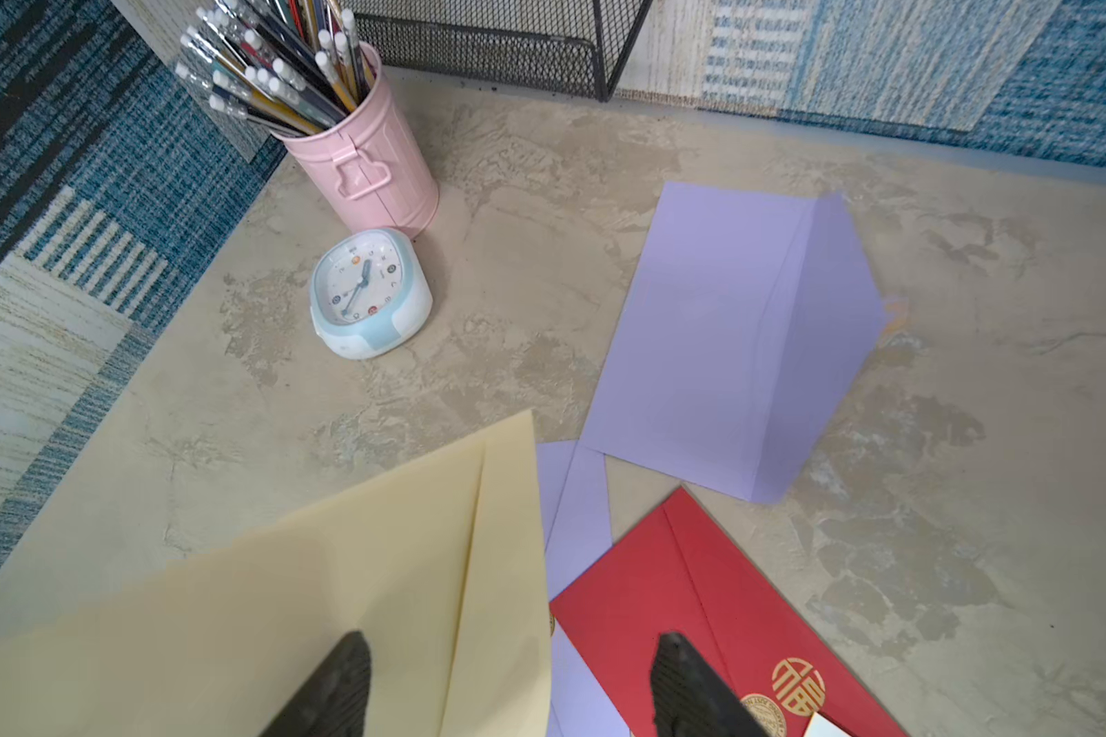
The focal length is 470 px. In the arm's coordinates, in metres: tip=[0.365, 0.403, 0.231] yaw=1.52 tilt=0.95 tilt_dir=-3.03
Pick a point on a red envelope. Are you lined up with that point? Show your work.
Red envelope: pixel (672, 580)
Spot straight below the gripper: (588, 664)
Gap right in the image ~ 0.054 m
Gap up in the image ~ 0.043 m
Image right, in the arm's axes = (cos(yaw), sin(yaw)) = (cos(1.52), sin(1.52)) = (0.051, 0.999)
Image up, in the arm's axes = (-sin(yaw), cos(yaw)) = (-0.999, 0.051)
Move = gap right * image right + gap up * image up = 0.054 * (0.051, 0.999) + 0.043 * (-0.999, 0.051) = (-0.040, 0.056) m
New position = tip + move = (0.365, 0.403) + (-0.040, 0.056) = (0.325, 0.459) m
Length of the move = sqrt((-0.040)**2 + 0.056**2) = 0.069 m
Lined up (within 0.02 m)? 0.069 >= 0.02, so no
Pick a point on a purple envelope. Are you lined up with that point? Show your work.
Purple envelope: pixel (755, 317)
Spot straight below the gripper: (588, 664)
Gap right in the image ~ 0.131 m
Gap up in the image ~ 0.204 m
Image right, in the arm's axes = (cos(yaw), sin(yaw)) = (cos(1.52), sin(1.52)) = (0.051, 0.999)
Image up, in the arm's axes = (-sin(yaw), cos(yaw)) = (-0.999, 0.051)
Move = gap right * image right + gap up * image up = 0.131 * (0.051, 0.999) + 0.204 * (-0.999, 0.051) = (-0.197, 0.141) m
New position = tip + move = (0.365, 0.403) + (-0.197, 0.141) = (0.168, 0.544) m
Length of the move = sqrt((-0.197)**2 + 0.141**2) = 0.242 m
Lined up (within 0.02 m)? 0.242 >= 0.02, so no
